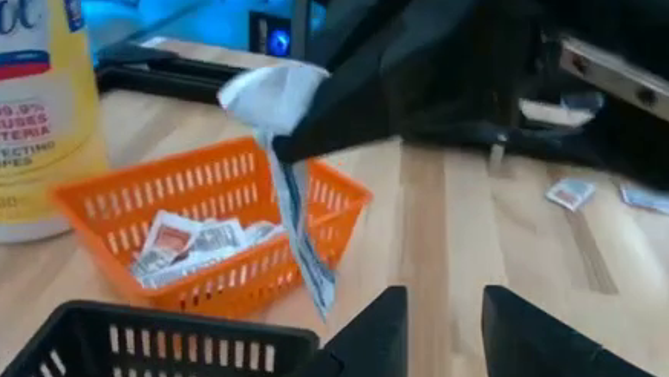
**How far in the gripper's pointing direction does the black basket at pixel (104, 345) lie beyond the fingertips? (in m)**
0.093

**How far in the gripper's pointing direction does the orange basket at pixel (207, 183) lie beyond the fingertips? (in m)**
0.240

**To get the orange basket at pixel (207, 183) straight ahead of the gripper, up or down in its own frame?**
down

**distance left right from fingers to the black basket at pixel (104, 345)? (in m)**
left 0.145

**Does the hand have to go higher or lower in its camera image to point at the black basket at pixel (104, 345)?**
down

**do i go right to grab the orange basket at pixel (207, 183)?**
Nope

